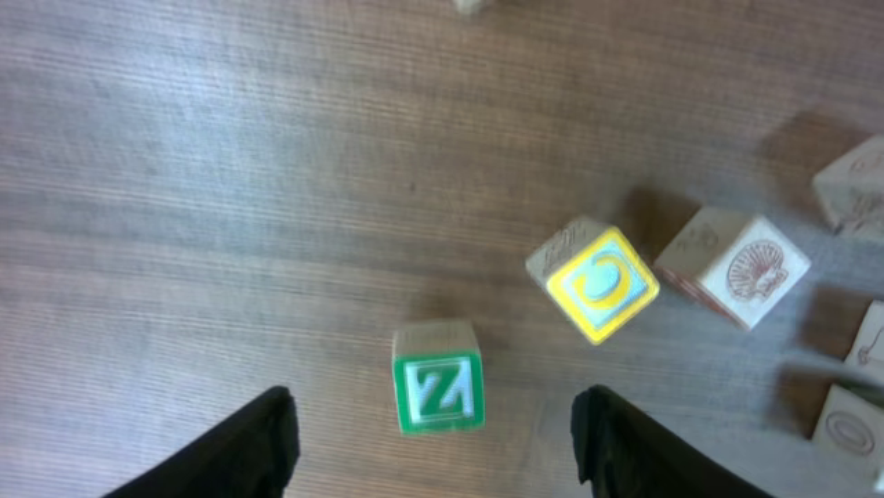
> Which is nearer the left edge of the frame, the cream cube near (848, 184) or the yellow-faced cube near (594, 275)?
the yellow-faced cube
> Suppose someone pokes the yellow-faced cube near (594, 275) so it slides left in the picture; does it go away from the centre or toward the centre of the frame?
toward the centre
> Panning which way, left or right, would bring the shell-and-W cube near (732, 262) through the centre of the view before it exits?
right
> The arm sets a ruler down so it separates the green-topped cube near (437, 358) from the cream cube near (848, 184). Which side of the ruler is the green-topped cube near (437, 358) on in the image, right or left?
left
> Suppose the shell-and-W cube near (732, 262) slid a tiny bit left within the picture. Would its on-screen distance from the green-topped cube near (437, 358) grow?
no
